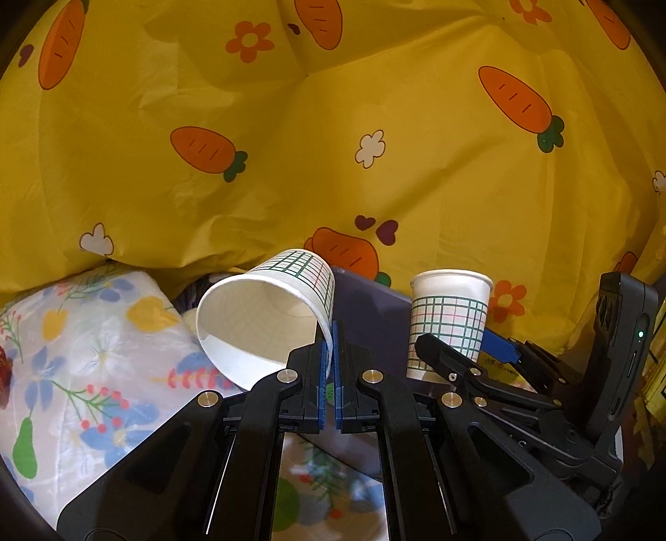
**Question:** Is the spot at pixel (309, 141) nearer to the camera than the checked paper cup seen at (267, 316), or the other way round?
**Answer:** The checked paper cup seen at (267, 316)

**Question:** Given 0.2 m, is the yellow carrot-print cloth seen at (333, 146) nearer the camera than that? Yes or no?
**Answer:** No

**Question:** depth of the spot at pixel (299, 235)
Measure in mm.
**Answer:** 520 mm

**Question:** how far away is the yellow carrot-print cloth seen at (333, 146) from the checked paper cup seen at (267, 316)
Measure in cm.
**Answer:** 37.3 cm

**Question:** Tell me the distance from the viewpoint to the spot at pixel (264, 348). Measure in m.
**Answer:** 0.149 m

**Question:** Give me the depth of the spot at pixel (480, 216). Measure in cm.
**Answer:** 34.6 cm

